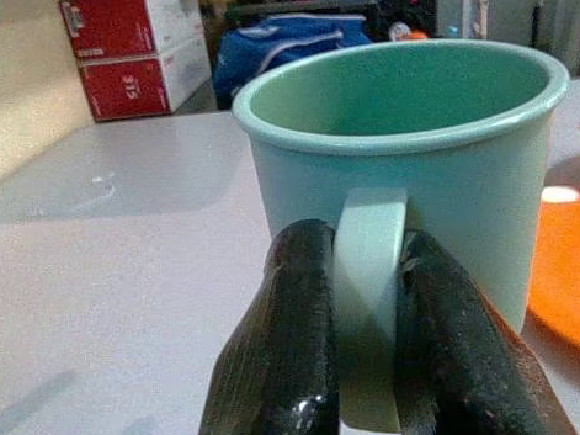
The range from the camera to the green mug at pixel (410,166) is 8.9 centimeters.
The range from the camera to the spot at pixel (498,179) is 9.6 centimeters.
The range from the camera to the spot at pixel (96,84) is 89.9 centimeters.
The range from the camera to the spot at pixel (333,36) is 87.1 centimeters.
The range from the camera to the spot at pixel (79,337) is 35.9 centimeters.
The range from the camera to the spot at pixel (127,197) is 57.3 centimeters.
